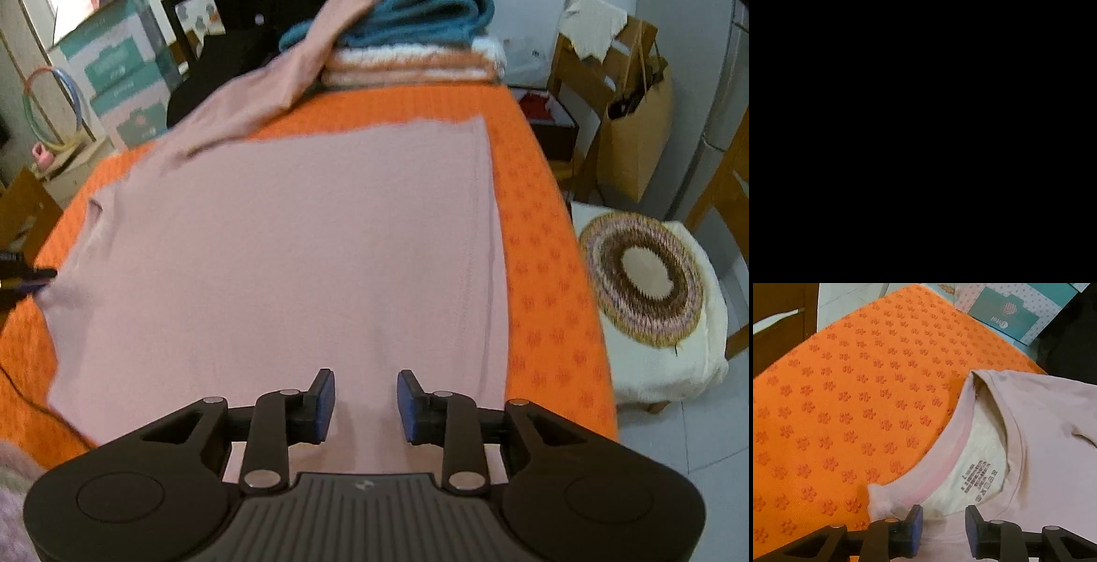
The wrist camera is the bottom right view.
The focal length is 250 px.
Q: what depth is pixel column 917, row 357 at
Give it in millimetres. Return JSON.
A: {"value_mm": 279}
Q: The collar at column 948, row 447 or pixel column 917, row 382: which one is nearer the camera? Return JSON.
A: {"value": "collar at column 948, row 447"}
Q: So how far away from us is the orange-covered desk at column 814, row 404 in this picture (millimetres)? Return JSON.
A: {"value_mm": 197}
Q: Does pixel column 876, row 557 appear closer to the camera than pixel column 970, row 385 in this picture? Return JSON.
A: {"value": true}
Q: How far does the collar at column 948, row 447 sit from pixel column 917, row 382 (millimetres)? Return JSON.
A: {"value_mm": 79}
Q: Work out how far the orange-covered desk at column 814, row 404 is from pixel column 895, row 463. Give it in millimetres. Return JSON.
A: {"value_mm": 85}
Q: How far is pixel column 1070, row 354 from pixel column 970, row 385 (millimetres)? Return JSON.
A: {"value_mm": 223}
